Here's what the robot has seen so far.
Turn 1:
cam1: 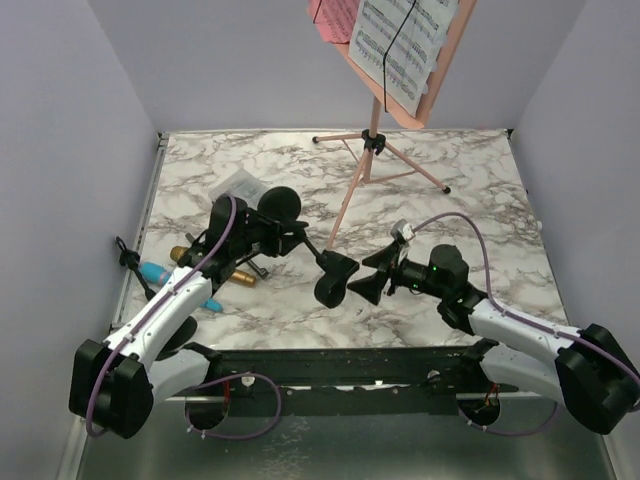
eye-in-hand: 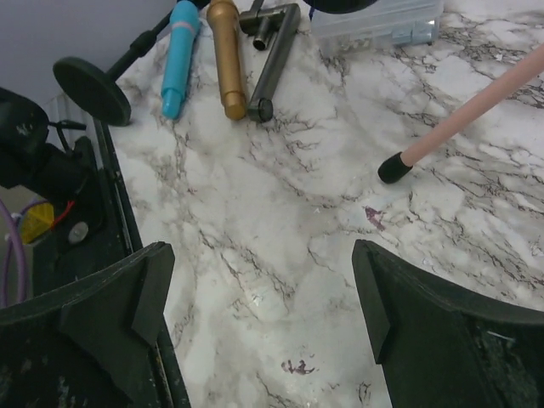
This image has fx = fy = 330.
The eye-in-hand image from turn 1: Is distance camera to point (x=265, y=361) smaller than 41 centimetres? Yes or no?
yes

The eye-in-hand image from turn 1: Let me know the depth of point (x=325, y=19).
around 37.1 centimetres

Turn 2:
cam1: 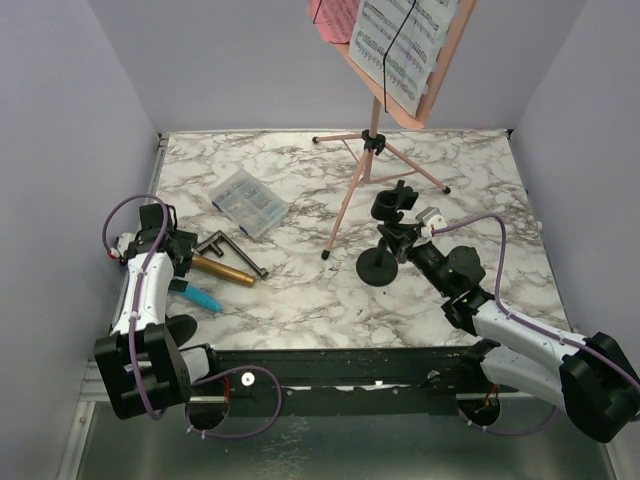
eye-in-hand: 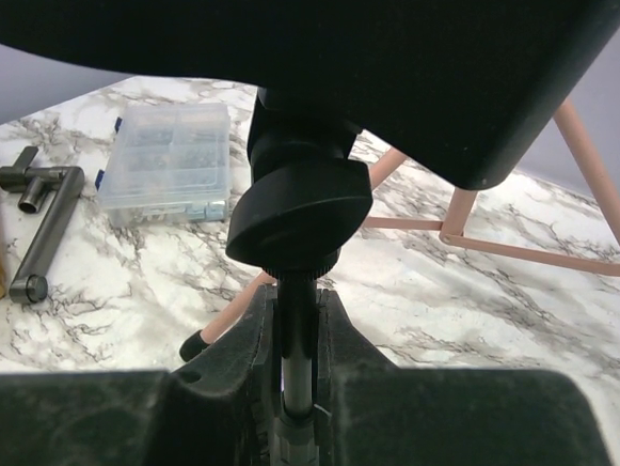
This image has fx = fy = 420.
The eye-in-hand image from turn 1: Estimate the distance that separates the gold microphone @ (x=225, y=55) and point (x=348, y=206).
around 26.6 centimetres

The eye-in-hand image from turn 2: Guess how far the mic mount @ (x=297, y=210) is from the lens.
around 9.3 centimetres

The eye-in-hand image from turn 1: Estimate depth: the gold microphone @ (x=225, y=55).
around 42.5 centimetres

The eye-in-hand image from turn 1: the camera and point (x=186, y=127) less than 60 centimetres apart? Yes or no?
yes

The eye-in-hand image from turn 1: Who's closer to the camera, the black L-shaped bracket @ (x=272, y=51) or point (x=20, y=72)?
the black L-shaped bracket @ (x=272, y=51)

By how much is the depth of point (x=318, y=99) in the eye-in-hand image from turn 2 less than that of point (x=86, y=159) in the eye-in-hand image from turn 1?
40.2 centimetres

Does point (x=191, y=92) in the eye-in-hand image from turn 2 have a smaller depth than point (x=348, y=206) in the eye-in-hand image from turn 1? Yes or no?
no

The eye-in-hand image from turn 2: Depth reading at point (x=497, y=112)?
around 6.5 centimetres

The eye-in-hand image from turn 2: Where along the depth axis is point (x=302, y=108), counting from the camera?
around 10.0 centimetres

